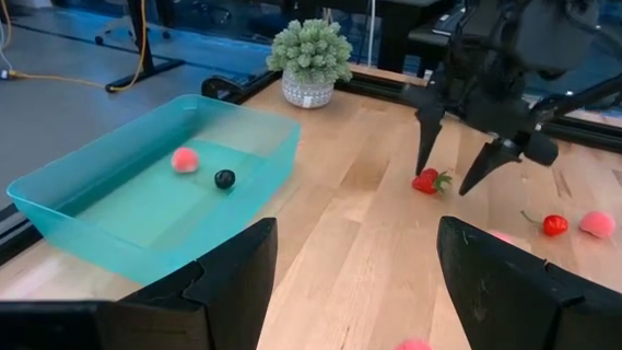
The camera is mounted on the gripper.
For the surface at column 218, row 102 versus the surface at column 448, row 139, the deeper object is the surface at column 448, row 139.
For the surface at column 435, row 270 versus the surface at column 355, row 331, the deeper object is the surface at column 435, row 270.
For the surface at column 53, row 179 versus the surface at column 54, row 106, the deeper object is the surface at column 54, row 106.
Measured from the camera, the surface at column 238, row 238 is 91 millimetres away.
